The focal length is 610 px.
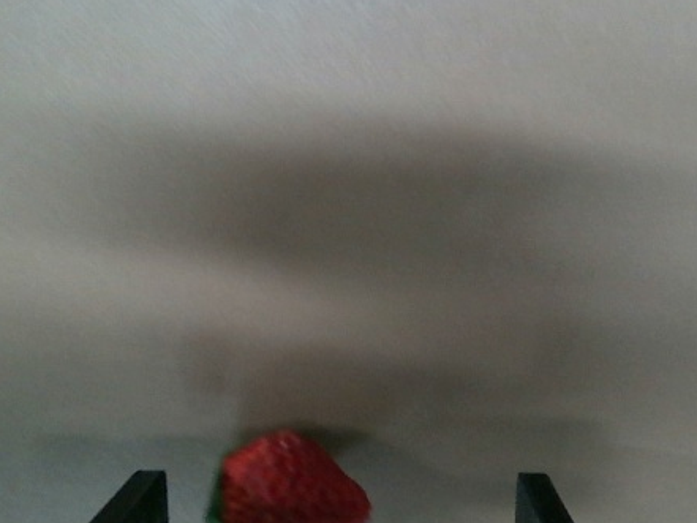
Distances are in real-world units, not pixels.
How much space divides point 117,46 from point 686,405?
0.565 ft

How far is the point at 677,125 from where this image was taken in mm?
142

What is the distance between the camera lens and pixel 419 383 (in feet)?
0.530

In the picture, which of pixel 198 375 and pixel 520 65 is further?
pixel 198 375

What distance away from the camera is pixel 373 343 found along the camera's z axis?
0.158 m

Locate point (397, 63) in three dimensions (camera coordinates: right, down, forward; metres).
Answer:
(0.011, -0.044, 0.136)

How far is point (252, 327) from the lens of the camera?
155mm

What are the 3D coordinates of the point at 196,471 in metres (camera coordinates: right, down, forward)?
(-0.041, 0.057, 0.168)

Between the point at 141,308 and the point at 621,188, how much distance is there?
0.399ft

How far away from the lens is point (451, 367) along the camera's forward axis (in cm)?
16.1

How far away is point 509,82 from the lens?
0.453 feet

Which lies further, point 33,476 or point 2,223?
point 33,476

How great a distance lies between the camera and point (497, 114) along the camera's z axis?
140mm

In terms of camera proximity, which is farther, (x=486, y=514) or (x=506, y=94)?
(x=486, y=514)

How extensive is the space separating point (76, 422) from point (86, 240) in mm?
50

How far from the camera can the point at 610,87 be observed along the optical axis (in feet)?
0.455

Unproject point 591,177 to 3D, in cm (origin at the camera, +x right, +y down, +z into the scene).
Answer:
(5.9, -2.0, 14.5)

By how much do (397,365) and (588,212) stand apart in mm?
62

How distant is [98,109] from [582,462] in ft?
0.512

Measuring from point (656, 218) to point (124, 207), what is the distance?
0.130m

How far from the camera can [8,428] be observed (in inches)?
6.37
